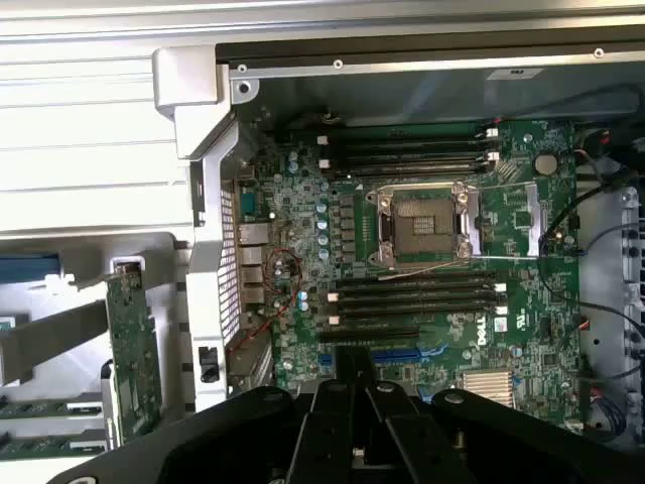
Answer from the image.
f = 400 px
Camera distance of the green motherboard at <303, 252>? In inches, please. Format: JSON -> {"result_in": 14.2}
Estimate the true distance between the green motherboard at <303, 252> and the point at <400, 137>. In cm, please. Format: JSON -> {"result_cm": 13.5}
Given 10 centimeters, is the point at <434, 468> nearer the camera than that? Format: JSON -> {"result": true}
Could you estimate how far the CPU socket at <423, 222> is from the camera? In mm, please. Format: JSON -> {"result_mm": 359}
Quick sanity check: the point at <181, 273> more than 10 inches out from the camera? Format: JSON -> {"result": true}
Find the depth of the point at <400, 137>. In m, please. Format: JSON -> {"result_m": 0.355}
